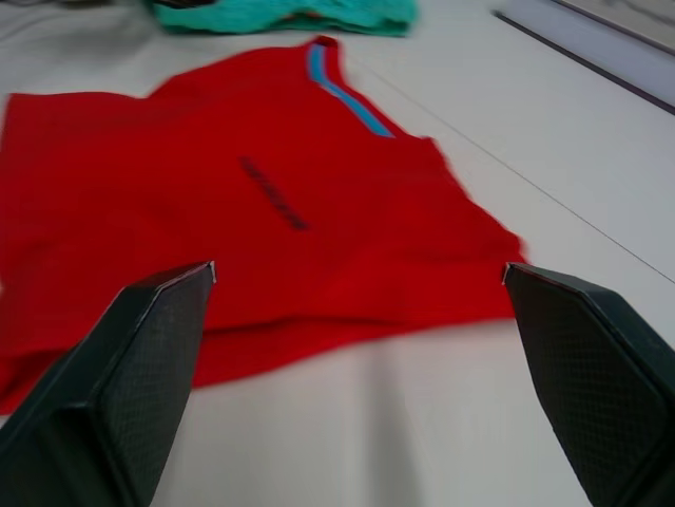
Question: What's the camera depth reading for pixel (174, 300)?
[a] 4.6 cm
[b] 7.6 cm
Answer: b

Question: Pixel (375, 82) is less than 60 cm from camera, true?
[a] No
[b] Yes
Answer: b

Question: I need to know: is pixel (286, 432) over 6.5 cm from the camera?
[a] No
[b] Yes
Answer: b

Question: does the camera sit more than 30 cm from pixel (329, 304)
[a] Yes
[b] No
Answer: b

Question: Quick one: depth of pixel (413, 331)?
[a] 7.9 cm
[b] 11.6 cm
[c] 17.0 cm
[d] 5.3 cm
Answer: c

